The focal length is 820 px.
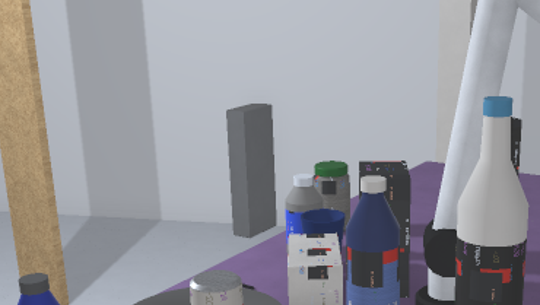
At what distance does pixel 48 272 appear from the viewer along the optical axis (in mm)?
2825

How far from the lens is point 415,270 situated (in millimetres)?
1185

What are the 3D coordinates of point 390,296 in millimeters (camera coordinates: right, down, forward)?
(142, 171, 954)

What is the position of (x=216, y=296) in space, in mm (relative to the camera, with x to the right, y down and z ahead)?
(-53, 144, 814)

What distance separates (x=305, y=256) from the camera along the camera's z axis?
1.084 metres

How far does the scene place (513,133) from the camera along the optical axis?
3.778ft

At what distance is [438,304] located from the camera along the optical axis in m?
0.983

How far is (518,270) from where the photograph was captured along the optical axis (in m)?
0.860

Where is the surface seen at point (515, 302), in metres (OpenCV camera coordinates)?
(0.268, 0.164, 0.867)

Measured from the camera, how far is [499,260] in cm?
84.8

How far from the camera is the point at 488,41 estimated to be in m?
0.913

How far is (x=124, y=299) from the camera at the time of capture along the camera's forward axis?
2.872m
